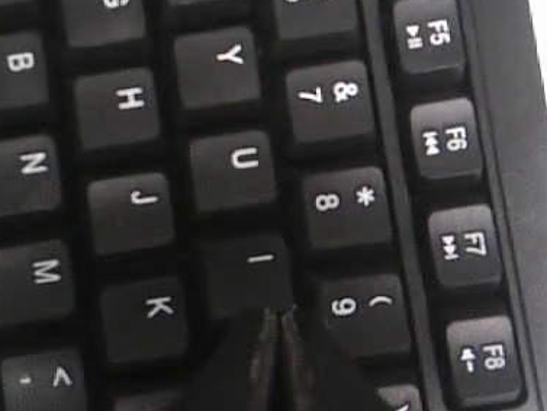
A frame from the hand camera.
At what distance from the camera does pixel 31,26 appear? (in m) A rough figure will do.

About 0.13 meters.

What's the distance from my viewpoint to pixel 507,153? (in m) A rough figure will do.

About 0.13 meters.

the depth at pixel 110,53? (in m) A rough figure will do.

About 0.13 meters.

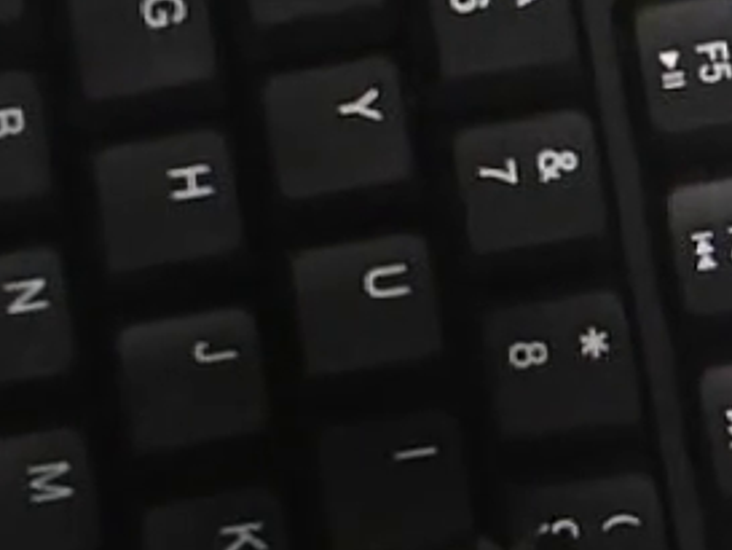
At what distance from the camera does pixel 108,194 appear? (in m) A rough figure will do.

About 0.14 meters.

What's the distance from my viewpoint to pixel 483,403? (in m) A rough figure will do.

About 0.14 meters.

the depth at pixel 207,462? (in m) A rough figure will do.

About 0.14 meters.

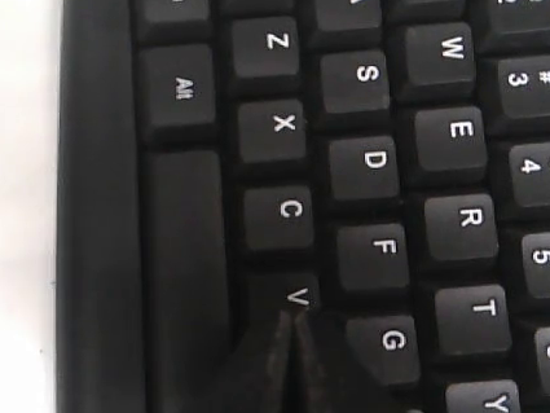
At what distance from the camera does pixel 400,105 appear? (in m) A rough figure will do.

About 0.14 meters.

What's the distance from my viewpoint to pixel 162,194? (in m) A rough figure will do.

About 0.14 meters.

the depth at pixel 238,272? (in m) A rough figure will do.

About 0.14 meters.

